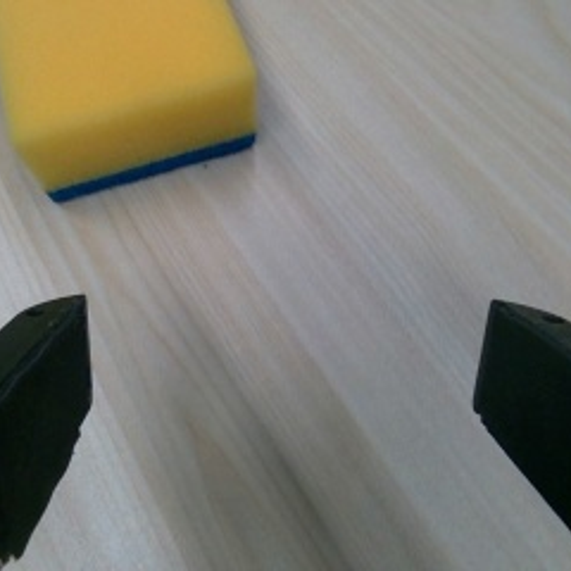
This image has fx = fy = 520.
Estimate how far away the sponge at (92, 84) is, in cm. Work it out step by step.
Physical span ≈ 6.8 cm
Edge pixels: (6, 104), (247, 51)
Span in pixels = √((247 - 6)² + (104 - 51)²) = 247 px
Distance from the camera = focal length · physical span / span in pixels = 520 · 6.8 / 247 = 14.3 cm
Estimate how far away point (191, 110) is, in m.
0.146
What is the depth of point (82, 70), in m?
0.143
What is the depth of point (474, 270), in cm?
15.8
